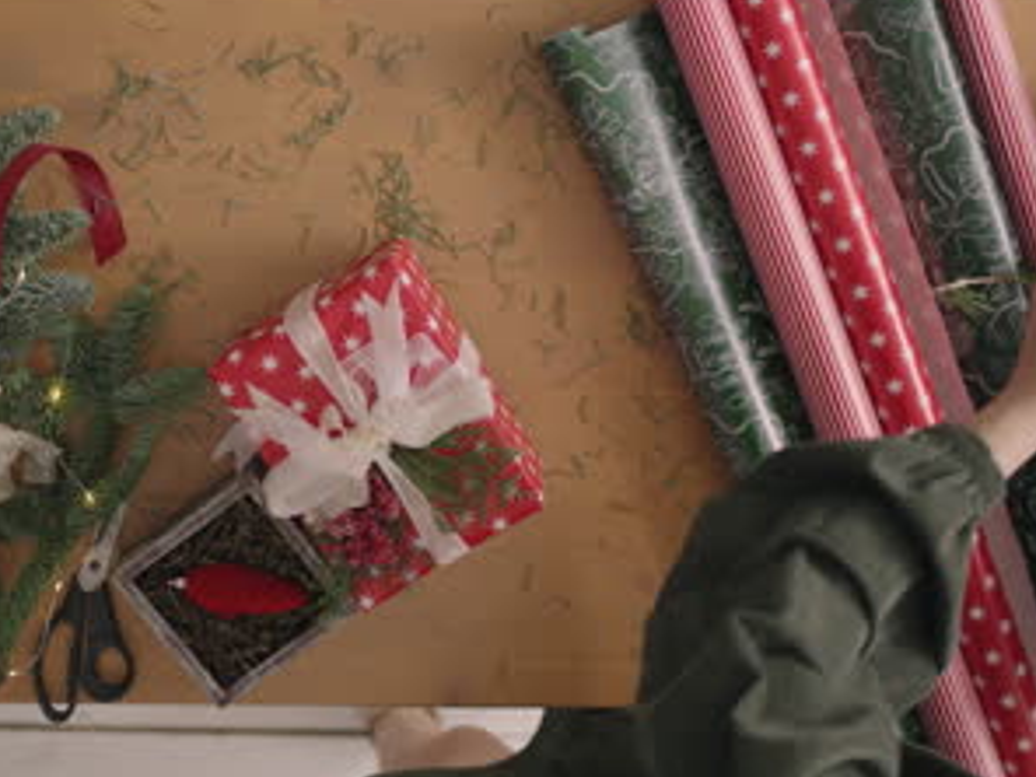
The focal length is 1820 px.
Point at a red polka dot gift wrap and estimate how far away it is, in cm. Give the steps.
Position in the image: (379, 425)
Opposite edges: (299, 295), (456, 558)
Span in the image = sqrt((456 - 299)^2 + (558 - 295)^2) = 306 px
True span ≈ 23.4 cm
Distance from the camera = focal length * true span / span in the image = 1820 * 23.4 / 306 = 139.2 cm
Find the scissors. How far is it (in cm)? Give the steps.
Position in the image: (89, 635)
Opposite edges: (68, 719), (120, 505)
Span in the image = sqrt((120 - 68)^2 + (719 - 505)^2) = 220 px
True span ≈ 17.8 cm
Distance from the camera = focal length * true span / span in the image = 1820 * 17.8 / 220 = 147.3 cm
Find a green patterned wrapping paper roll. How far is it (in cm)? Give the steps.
Position in the image: (680, 229)
Opposite edges: (600, 33), (775, 449)
Span in the image = sqrt((775 - 600)^2 + (449 - 33)^2) = 451 px
True span ≈ 36.6 cm
Distance from the camera = focal length * true span / span in the image = 1820 * 36.6 / 451 = 147.7 cm
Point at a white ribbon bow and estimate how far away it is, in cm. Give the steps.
Position in the image: (362, 421)
Opposite edges: (264, 484), (474, 348)
Span in the image = sqrt((474 - 264)^2 + (484 - 348)^2) = 250 px
True span ≈ 19.0 cm
Distance from the camera = focal length * true span / span in the image = 1820 * 19.0 / 250 = 138.3 cm
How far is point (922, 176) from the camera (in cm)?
149.6
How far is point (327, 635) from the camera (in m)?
1.483
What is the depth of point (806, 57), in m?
1.462
